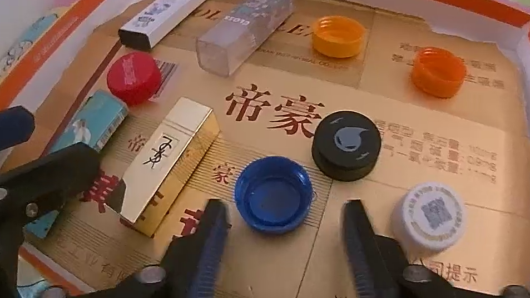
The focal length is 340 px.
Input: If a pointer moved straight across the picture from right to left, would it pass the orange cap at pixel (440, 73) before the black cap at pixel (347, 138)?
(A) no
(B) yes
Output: B
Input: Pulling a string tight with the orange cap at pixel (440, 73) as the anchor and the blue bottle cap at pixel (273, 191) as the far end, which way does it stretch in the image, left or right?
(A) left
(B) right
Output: A
